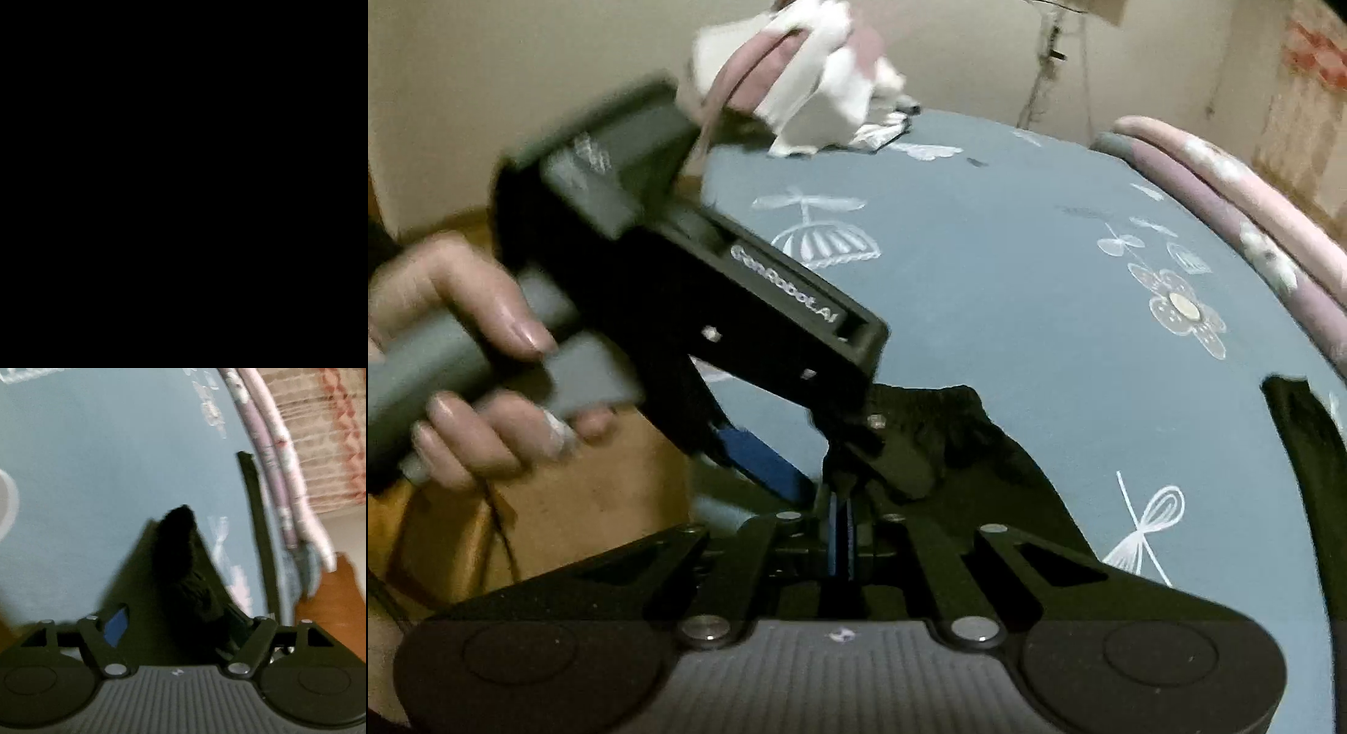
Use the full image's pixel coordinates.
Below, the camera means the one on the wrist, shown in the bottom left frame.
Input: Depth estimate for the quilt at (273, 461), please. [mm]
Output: Approx. 942 millimetres.
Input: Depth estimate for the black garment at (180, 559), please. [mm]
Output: Approx. 160 millimetres.
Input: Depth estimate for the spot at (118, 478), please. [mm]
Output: Approx. 166 millimetres.
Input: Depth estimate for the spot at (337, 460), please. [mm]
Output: Approx. 1789 millimetres.
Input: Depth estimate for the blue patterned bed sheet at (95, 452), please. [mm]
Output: Approx. 147 millimetres.
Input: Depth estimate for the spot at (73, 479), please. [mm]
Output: Approx. 129 millimetres.
